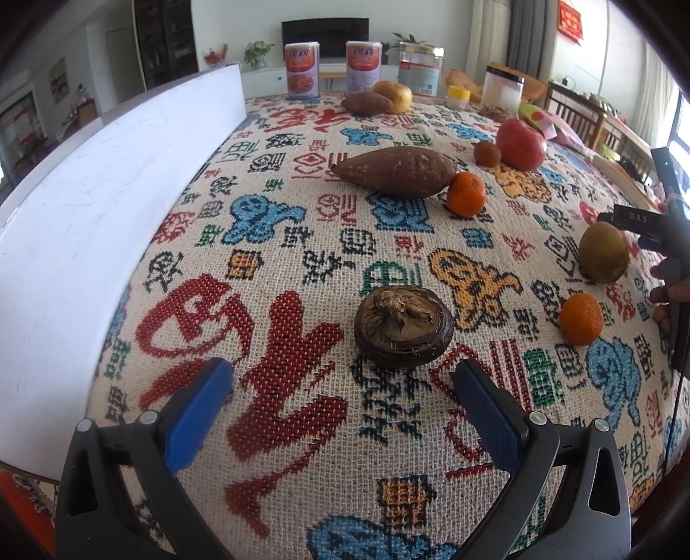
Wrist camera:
Input: To bring the patterned cloth at <302, 241> to the tangerine, should the robot move it toward the left or the right side of the image?
Output: Right
Input: Is the dark wrinkled fruit at <404, 326> less than 0.02 m in width?
Output: No
Input: To drag the tangerine across to the dark wrinkled fruit at <404, 326>, does it go up or down in the image?
Output: Down
Input: Against the dark wrinkled fruit at <404, 326>, is the tangerine farther from or nearer to the camera? Reply farther or closer.
Output: Farther
Input: With respect to the image's vertical axis, is the patterned cloth at <302, 241> displaced down or up from the dark wrinkled fruit at <404, 326>?
Output: Up
